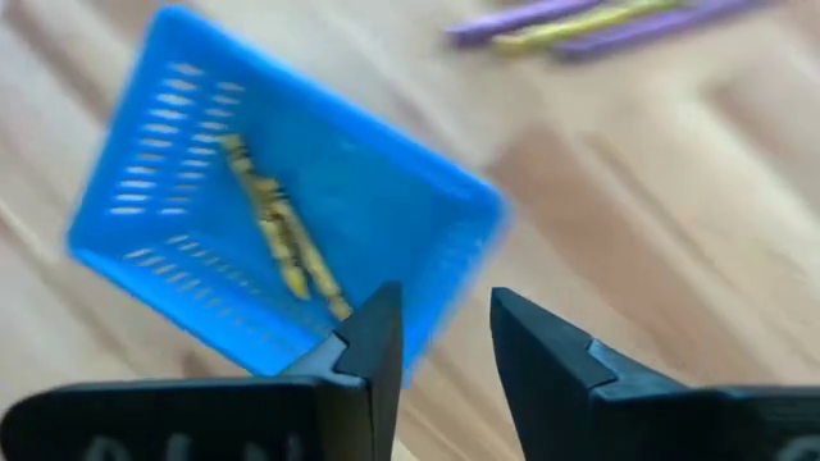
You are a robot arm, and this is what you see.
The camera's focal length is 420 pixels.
If the robot shifts sideways to the camera's left, does it go away from or toward the yellow crayon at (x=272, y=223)?
toward
Someone directly in front of the camera, looking back at it, wants to face the yellow crayon. Should they turn right or left?
right
